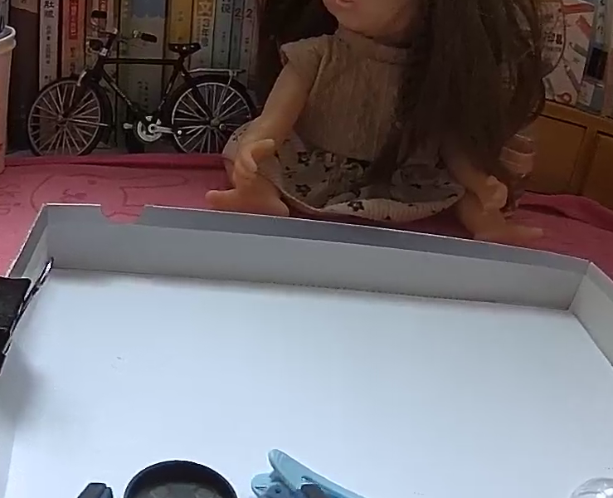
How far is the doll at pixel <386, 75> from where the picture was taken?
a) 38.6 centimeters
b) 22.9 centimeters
a) 38.6 centimeters
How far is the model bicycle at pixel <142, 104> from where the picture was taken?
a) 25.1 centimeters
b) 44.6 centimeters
b) 44.6 centimeters
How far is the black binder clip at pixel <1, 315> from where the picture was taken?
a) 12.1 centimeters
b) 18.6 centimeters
b) 18.6 centimeters
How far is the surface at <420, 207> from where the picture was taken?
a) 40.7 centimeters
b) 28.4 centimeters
a) 40.7 centimeters
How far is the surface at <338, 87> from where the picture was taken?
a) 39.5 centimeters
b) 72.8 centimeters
a) 39.5 centimeters
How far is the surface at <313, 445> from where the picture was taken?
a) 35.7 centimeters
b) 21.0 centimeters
b) 21.0 centimeters
